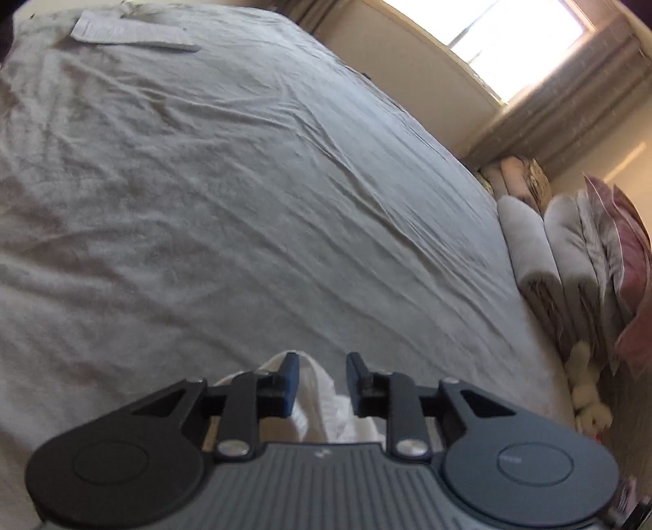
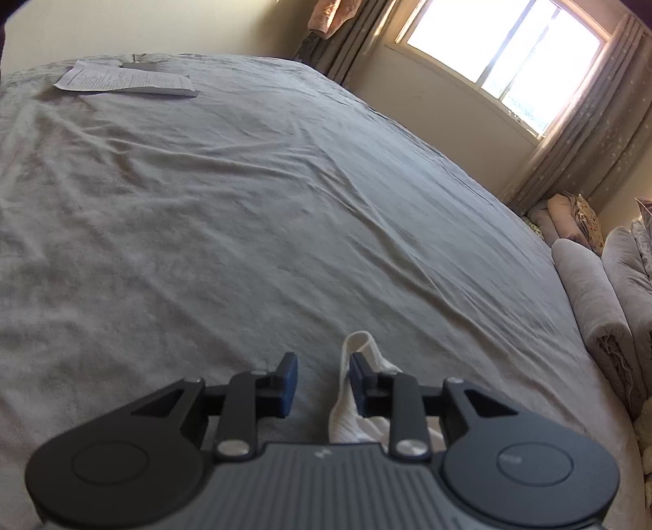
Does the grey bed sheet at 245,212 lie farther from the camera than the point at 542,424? yes
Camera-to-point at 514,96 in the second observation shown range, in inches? The point at 514,96 in the second observation shown lies at roughly 65.1 inches from the camera.
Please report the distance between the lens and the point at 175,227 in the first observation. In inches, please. The camera depth at the point at 175,227 in the first observation is 8.7 inches.
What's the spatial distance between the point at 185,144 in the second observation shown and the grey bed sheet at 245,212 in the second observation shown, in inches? Measured in 3D, the distance from the point at 185,144 in the second observation shown to the grey bed sheet at 245,212 in the second observation shown is 5.4 inches.
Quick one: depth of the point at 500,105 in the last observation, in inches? The camera depth at the point at 500,105 in the last observation is 66.5 inches.
